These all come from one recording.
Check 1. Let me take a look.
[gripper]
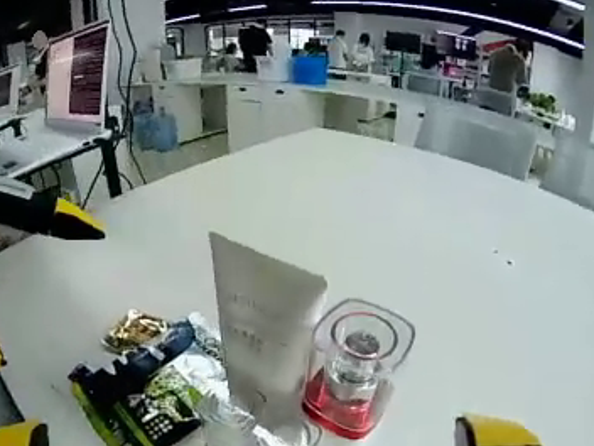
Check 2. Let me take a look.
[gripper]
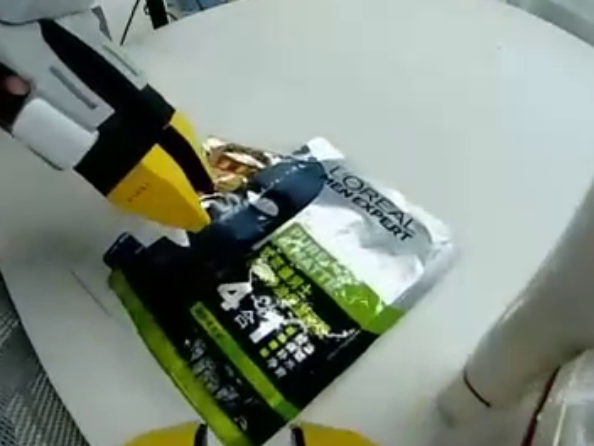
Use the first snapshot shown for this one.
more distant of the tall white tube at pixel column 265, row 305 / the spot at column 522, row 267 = the spot at column 522, row 267
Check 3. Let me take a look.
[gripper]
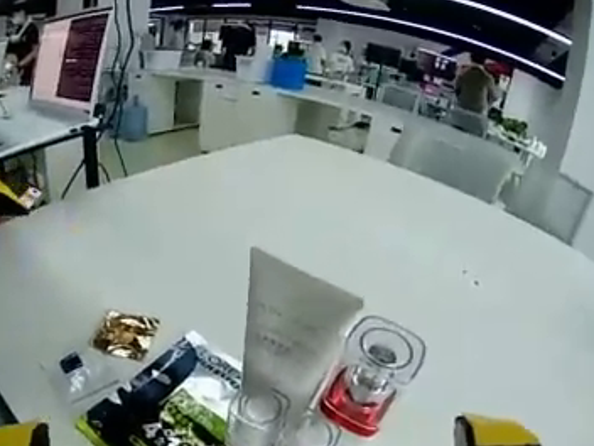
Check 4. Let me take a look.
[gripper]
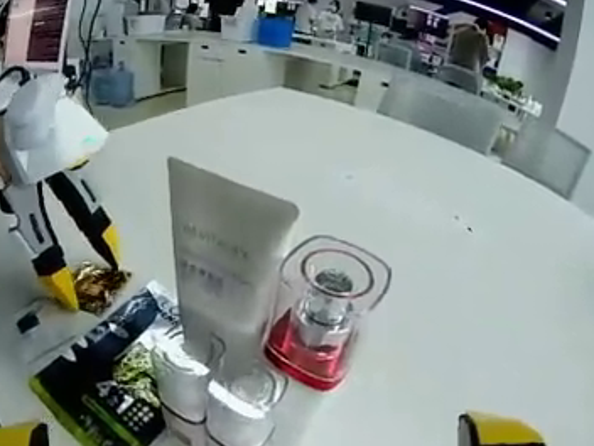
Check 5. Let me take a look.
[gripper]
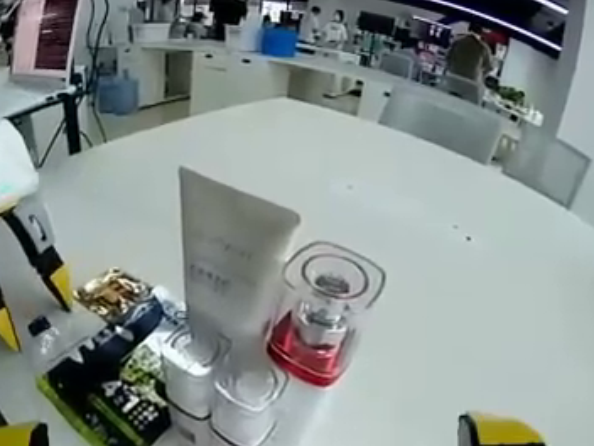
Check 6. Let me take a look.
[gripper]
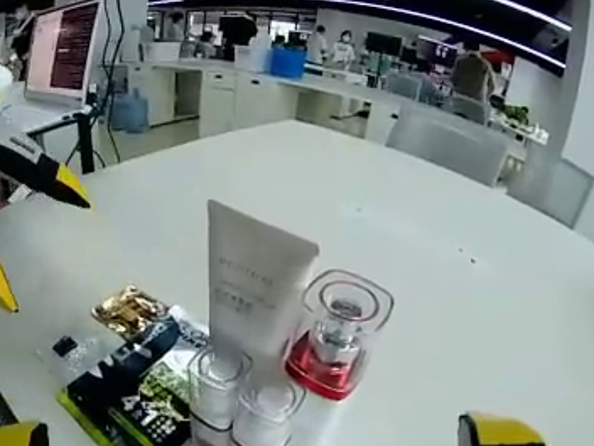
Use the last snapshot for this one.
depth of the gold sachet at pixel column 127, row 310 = 0.33 m
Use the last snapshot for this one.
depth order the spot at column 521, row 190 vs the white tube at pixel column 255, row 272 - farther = the spot at column 521, row 190
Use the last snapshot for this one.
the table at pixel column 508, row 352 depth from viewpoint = 0.37 m
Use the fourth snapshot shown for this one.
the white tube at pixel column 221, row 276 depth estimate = 0.14 m
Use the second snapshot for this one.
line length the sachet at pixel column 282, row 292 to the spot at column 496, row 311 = 0.11 m
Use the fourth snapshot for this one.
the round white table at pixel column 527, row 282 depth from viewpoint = 0.44 m
